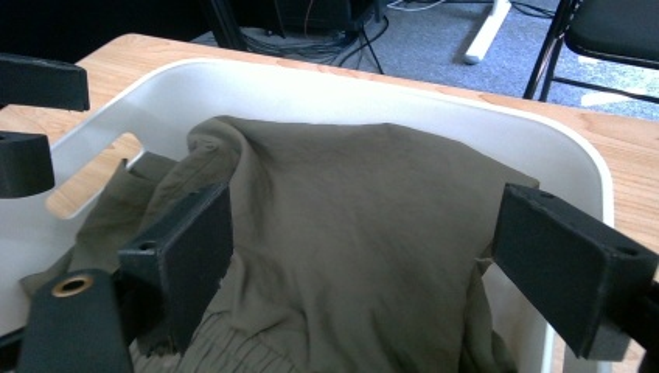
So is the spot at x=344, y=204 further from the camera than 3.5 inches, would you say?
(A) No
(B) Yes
B

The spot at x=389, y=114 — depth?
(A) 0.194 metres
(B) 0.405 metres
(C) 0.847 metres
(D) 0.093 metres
A

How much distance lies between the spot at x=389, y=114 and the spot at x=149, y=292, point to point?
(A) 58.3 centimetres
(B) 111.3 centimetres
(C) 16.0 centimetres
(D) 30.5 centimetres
C

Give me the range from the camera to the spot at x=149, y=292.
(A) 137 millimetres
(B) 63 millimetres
B

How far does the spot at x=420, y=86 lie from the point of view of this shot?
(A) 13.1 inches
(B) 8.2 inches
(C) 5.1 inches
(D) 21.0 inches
A

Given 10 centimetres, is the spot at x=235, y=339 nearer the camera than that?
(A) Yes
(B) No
B

